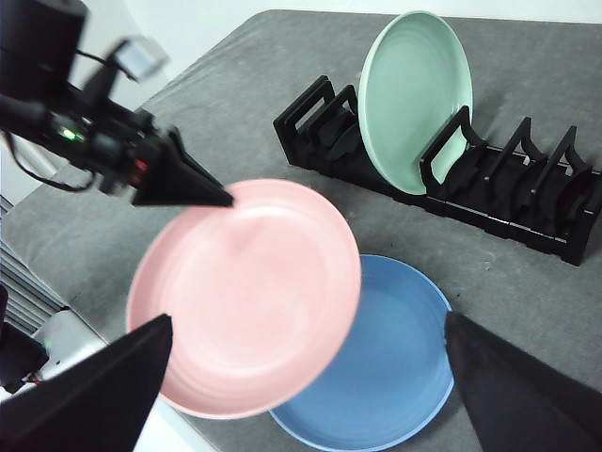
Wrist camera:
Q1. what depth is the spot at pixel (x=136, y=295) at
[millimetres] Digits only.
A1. 363

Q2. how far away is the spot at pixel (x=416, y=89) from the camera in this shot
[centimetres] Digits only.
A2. 49.7

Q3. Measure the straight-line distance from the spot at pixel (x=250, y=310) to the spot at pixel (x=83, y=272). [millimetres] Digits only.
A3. 383

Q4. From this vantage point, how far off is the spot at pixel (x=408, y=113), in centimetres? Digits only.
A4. 49.6

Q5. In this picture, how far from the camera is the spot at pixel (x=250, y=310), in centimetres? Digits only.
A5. 35.9

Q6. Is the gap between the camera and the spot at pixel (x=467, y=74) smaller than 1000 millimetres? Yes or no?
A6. Yes

